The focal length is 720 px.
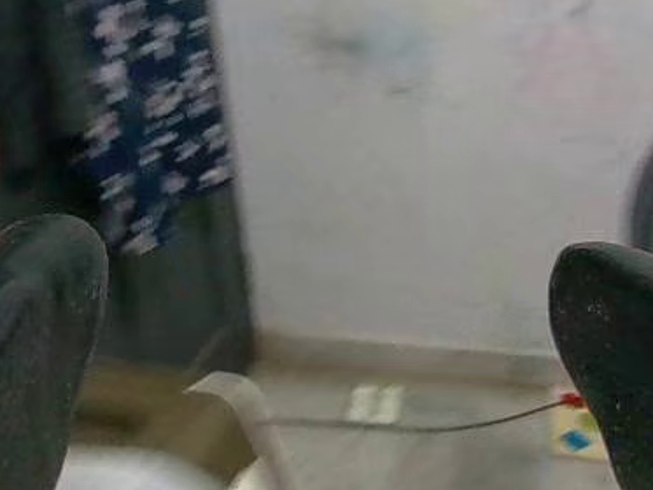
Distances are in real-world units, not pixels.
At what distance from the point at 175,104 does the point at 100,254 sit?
3.505 ft

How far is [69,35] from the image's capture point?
825 millimetres

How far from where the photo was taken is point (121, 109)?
898mm

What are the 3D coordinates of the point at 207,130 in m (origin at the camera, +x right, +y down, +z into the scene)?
(-0.199, -0.191, 1.171)

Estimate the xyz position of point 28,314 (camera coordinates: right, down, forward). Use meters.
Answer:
(-0.030, 0.007, 0.072)

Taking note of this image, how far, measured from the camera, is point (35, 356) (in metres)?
0.074

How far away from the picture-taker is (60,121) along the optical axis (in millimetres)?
838

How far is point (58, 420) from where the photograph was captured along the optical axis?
0.278ft

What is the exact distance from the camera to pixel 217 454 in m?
0.346

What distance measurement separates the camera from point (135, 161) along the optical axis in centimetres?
91.9

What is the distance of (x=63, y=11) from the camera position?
819 mm

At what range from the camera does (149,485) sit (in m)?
0.292

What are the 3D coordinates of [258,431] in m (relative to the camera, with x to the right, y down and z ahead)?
(-0.037, 0.098, 0.381)

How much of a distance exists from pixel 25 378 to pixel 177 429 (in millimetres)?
284
